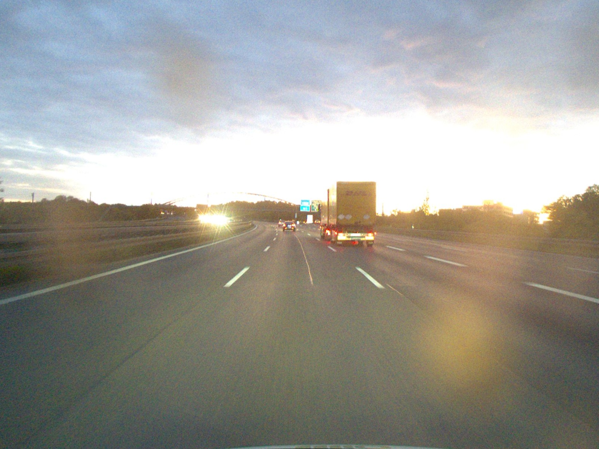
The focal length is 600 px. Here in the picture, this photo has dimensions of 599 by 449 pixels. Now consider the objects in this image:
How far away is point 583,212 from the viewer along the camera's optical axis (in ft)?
140

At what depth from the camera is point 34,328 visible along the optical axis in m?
8.79

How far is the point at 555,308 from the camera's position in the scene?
10.5 meters

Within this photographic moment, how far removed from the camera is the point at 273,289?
1388 cm

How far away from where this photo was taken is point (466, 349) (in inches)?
285

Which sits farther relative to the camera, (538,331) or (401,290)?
(401,290)

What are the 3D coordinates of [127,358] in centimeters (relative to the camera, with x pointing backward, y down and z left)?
(-683, 143, 194)

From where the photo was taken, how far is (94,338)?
8.07m

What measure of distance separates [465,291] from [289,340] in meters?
6.50

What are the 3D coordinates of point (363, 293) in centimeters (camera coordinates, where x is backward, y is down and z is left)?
(-1308, 142, -138)

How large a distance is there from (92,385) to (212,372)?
117 centimetres

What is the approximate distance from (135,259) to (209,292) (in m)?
11.3

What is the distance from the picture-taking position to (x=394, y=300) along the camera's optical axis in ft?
39.0

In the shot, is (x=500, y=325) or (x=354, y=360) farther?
(x=500, y=325)

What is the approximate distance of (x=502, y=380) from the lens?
5.85 metres

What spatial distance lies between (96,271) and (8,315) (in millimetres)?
8475

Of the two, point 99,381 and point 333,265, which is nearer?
point 99,381

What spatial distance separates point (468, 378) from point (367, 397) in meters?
1.24

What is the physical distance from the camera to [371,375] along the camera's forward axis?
239 inches

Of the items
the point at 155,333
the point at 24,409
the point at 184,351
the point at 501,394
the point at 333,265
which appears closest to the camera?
the point at 24,409

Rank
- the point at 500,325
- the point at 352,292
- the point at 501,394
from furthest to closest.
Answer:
1. the point at 352,292
2. the point at 500,325
3. the point at 501,394

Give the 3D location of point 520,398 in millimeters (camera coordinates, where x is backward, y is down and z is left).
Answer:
(-5240, 1448, -1924)

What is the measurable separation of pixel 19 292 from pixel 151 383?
9004mm
